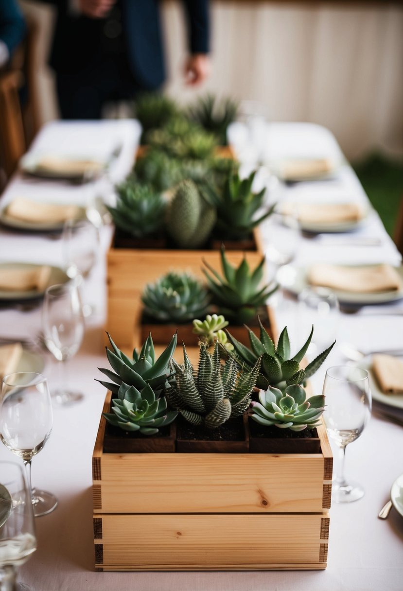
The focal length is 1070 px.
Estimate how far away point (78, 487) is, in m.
1.610
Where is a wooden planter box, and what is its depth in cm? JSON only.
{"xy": [211, 509], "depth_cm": 143.7}
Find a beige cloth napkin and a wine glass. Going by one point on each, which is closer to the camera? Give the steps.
Beige cloth napkin: at (356, 278), depth ≈ 226.7 cm
Wine glass: at (346, 419), depth ≈ 152.4 cm
Compare the depths: 152.4 < 226.7
Answer: wine glass
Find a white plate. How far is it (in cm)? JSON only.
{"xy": [56, 174], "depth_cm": 303.1}
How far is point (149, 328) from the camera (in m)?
1.912
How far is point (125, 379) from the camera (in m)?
1.482
